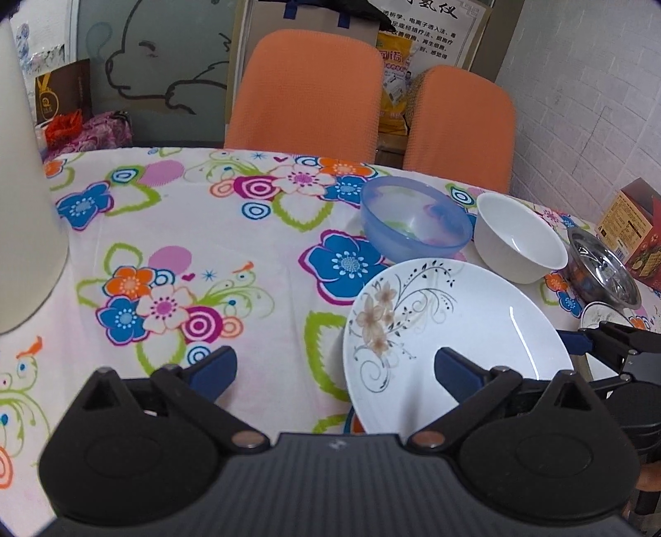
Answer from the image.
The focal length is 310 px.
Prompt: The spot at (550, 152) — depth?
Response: 78.8 centimetres.

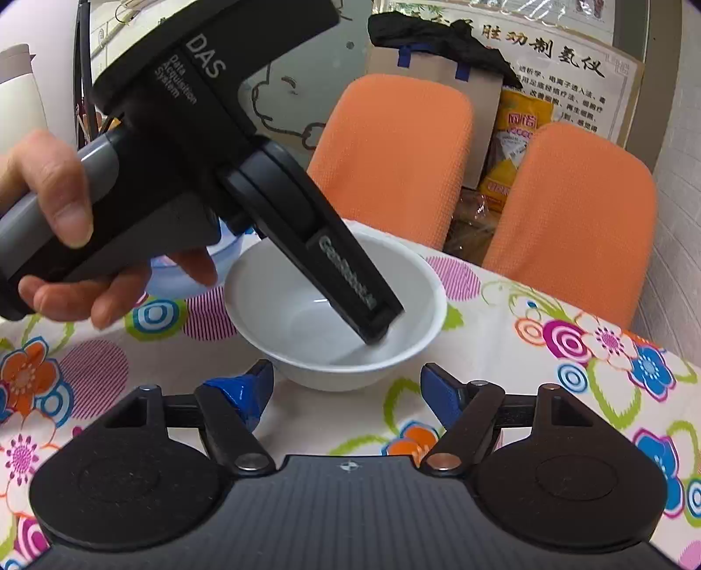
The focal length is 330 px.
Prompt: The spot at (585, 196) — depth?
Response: 53.0 centimetres.

